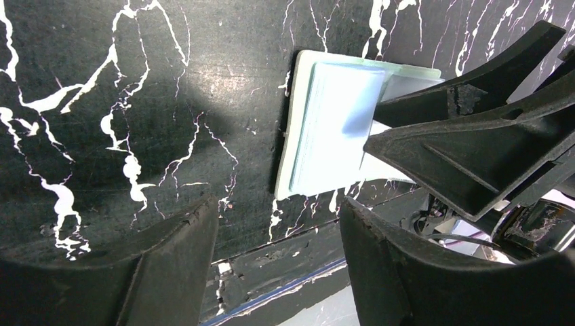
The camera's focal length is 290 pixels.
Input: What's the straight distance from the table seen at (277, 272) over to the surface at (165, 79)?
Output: 19.9 cm
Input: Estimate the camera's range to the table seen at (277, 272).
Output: 27.2 cm
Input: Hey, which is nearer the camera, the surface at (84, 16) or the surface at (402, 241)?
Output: The surface at (402, 241)
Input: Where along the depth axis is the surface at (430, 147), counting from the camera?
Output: 17.8 cm
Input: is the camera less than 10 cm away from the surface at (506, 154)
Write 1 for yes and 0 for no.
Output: 0
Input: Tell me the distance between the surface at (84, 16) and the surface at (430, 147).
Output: 18.7 cm
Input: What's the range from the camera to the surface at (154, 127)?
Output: 15.1 cm
